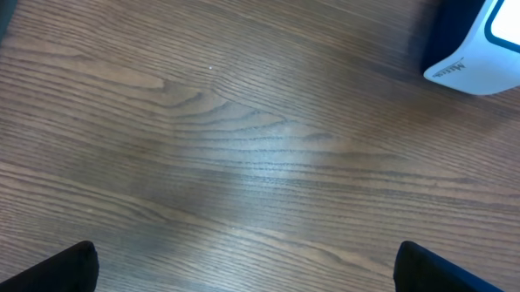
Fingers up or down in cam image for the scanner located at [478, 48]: Up.
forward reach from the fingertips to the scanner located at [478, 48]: 21 centimetres.
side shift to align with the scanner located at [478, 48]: Right: 22 centimetres.
